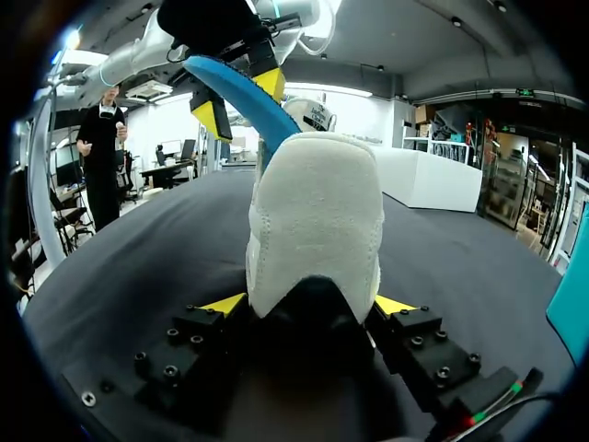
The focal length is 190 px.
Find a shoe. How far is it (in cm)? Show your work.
Position in the image: (317, 222)
Edge pixels: (249, 222), (382, 230)
Apparent size = √((382 - 249)² + (230 - 222)²) = 133 px
Actual size ≈ 5.5 cm
Depth = focal length · actual size / apparent size = 190 · 5.5 / 133 = 7.9 cm
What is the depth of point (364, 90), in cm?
394.3
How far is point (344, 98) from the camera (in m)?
4.08
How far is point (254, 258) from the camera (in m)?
0.08
